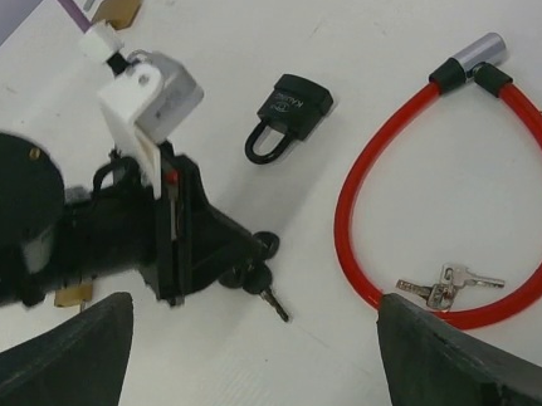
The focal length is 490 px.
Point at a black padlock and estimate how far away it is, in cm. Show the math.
Position in the image: (293, 107)
Edge pixels: (259, 163), (312, 81)
Size in the image = sqrt((312 - 259)^2 + (163 - 81)^2) = 98 px
Real size: about 8.7 cm
Depth = focal length * real size / size in the image = 490 * 8.7 / 98 = 43.5 cm
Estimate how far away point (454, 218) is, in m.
0.364
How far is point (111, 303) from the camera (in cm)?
13.3
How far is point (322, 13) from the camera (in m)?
0.520
